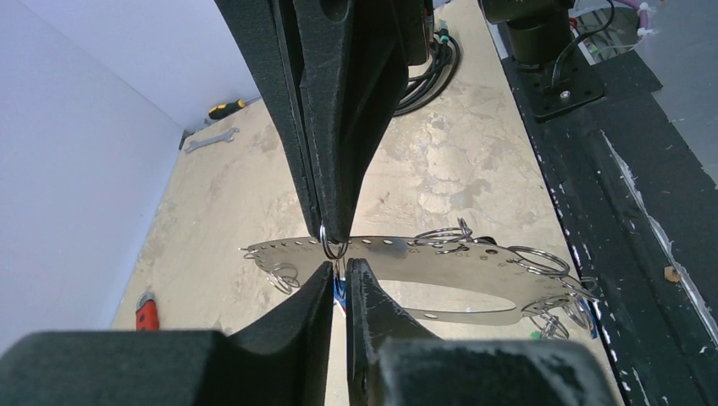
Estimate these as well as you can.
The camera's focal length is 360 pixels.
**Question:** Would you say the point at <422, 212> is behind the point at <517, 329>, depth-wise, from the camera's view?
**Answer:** yep

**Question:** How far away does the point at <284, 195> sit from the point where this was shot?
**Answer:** 561 mm, roughly.

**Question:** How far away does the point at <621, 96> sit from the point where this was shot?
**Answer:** Maybe 361 mm.

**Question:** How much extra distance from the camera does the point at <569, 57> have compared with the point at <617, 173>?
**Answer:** Approximately 78 mm.

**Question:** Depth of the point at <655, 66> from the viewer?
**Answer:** It's about 358 mm away.

